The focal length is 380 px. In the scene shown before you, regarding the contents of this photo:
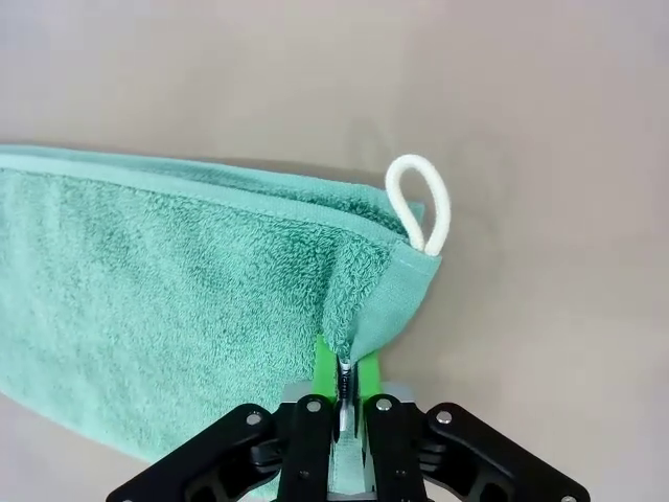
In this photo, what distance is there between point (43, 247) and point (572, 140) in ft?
0.804

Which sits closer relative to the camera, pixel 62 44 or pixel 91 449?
pixel 62 44

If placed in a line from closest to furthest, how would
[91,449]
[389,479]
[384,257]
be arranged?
[389,479]
[384,257]
[91,449]

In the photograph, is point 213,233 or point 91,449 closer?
point 213,233

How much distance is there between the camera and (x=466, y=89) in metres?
0.130

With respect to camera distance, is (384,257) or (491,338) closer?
(384,257)

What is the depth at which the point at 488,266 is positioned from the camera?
5.94 inches

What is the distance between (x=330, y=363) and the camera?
125mm

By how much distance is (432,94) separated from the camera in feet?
0.434

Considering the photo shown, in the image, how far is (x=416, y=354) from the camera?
166 millimetres

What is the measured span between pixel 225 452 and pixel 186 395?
8.3 centimetres

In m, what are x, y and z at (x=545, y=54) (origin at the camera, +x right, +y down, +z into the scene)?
(0.085, -0.083, 0.122)

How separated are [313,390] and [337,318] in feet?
0.091

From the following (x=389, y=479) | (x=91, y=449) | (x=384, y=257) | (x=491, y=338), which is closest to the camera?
(x=389, y=479)

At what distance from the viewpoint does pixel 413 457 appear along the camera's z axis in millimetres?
83

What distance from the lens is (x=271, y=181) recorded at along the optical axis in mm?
134

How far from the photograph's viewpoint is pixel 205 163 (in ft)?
0.458

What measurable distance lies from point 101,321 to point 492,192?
18.1cm

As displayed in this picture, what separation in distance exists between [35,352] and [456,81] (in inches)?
9.96

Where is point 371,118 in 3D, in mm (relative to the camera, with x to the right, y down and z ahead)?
(13, -53, 137)

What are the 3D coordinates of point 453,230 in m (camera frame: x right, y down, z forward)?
(0.047, -0.011, 0.148)

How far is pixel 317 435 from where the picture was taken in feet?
0.300

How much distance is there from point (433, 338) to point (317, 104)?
110 mm
